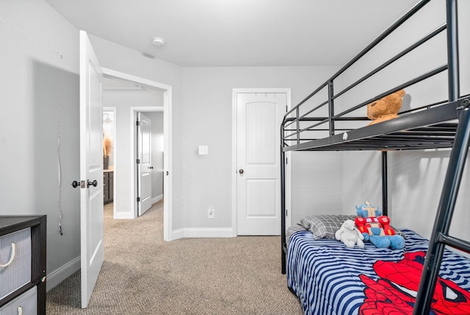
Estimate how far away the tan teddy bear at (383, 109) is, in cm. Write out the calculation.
Opposite edges: (366, 110), (405, 94)
Physical size ≈ 25.2 cm
Apparent size = √((405 - 366)² + (110 - 94)²) = 42 px
Focal length ≈ 240 px
Distance from the camera = focal length · physical size / apparent size = 240 · 25.2 / 42 = 144.0 cm
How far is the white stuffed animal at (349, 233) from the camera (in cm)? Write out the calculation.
Opposite edges: (334, 236), (363, 236)
Physical size ≈ 20.4 cm
Apparent size = 363 - 334 = 29 px
Distance from the camera = focal length · physical size / apparent size = 240 · 20.4 / 29 = 168.8 cm
